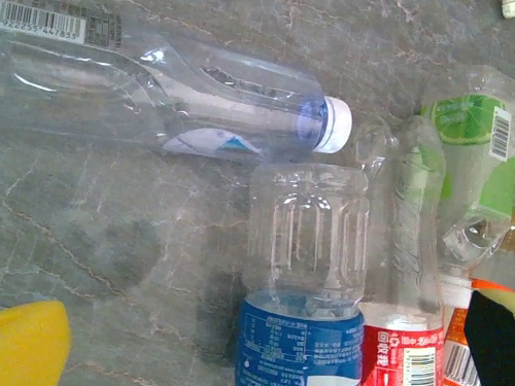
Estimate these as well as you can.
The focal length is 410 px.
If I nudge the blue-label bottle at pixel (302, 326) closer to the red-label bottle at pixel (405, 347), which way does it travel in the photo, right or left?
right

To keep the red-label bottle at pixel (405, 347) in the shot while discarding one half, left or right, which half goes?
left

